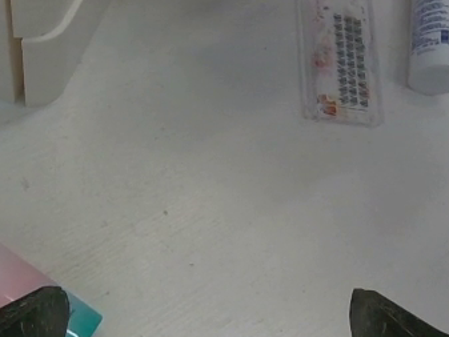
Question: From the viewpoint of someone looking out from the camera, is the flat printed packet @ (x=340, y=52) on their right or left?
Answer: right

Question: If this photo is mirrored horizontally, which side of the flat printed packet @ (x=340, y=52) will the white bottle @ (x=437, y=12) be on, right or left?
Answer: left

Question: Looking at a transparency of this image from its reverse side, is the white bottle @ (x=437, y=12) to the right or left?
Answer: left

